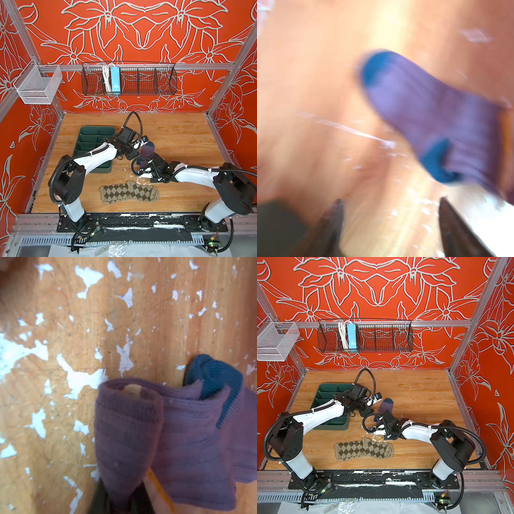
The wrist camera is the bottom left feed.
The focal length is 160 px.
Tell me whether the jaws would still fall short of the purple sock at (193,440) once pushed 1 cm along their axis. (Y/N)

Y

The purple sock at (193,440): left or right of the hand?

Right

